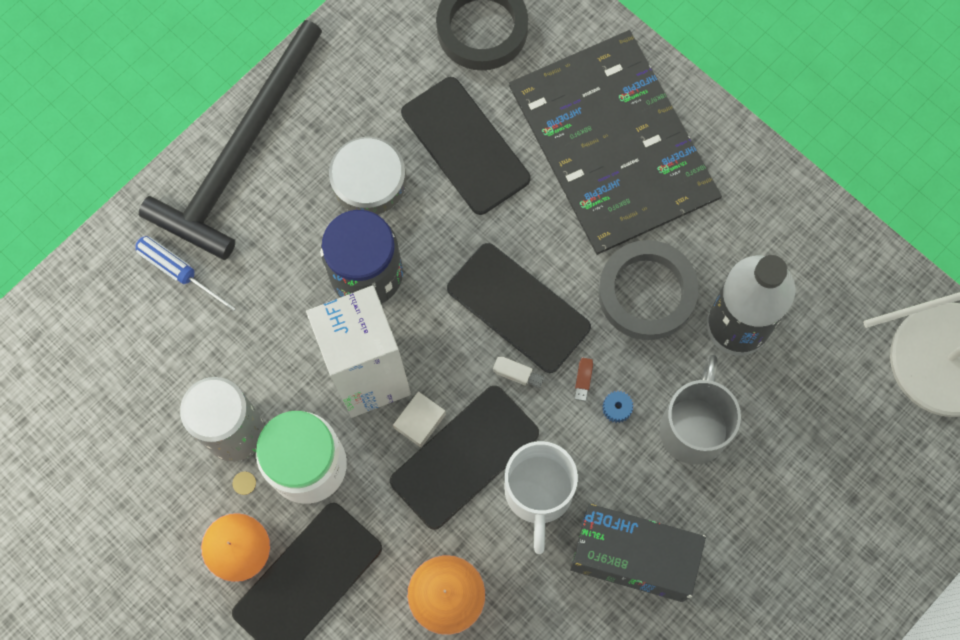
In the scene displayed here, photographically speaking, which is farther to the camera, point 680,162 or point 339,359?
point 680,162

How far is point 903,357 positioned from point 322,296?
63.7cm

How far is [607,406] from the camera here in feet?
4.88

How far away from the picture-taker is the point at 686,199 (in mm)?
1560

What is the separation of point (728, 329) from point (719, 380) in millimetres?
83

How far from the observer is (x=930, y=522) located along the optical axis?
1467mm

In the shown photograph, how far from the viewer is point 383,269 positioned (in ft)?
4.76

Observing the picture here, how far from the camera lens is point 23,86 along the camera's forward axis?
2.50 metres

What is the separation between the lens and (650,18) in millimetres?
2516

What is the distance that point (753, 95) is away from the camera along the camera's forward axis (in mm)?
2472

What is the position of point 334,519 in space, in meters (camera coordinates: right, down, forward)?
(-0.154, 0.211, 1.469)

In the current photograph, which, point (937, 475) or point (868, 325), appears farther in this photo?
point (937, 475)

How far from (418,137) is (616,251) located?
264 mm

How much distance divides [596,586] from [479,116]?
0.54m

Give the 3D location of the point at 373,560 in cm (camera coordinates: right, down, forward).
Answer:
(-11.2, 25.2, 145.8)

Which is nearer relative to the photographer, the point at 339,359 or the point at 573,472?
the point at 339,359

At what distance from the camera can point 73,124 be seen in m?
2.48

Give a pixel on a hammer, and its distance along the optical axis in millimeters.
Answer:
[232, 155], 1566 millimeters
